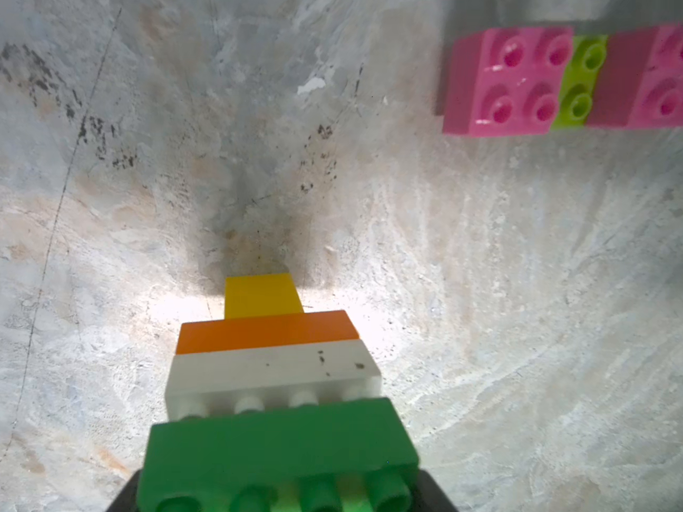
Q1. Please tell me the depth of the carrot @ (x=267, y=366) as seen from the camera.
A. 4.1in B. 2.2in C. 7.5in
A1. A

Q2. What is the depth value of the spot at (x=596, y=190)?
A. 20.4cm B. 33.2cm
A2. A

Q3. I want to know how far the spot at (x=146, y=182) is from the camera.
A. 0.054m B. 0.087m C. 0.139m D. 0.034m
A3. C

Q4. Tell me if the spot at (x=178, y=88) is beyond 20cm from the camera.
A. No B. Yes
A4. A

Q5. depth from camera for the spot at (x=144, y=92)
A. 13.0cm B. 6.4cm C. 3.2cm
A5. A

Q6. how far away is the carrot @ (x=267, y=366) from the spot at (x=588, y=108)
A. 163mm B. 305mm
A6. A

